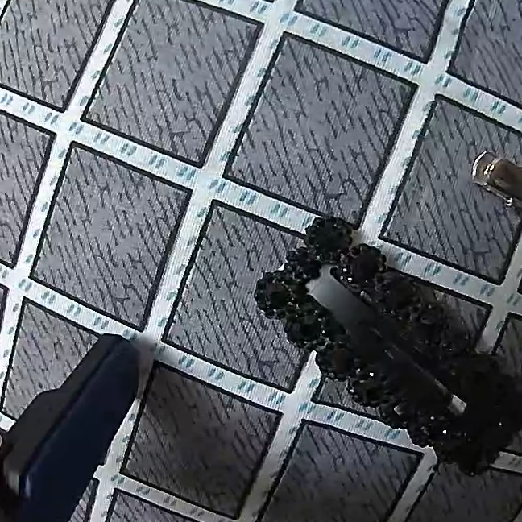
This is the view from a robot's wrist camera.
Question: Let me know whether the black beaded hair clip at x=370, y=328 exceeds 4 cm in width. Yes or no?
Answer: no

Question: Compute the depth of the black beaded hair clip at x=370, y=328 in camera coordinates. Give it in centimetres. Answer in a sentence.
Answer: The depth is 9.7 cm.

